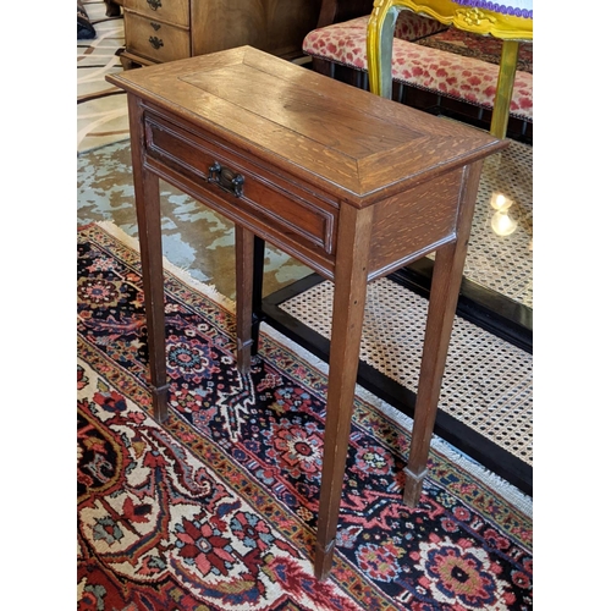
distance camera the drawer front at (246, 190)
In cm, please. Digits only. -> 168.8
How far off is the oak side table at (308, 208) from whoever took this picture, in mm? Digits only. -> 1588
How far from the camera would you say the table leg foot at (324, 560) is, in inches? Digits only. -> 73.6
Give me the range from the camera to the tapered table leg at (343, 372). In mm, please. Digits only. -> 1659
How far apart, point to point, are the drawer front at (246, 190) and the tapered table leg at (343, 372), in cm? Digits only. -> 31.1
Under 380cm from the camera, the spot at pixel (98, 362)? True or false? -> true
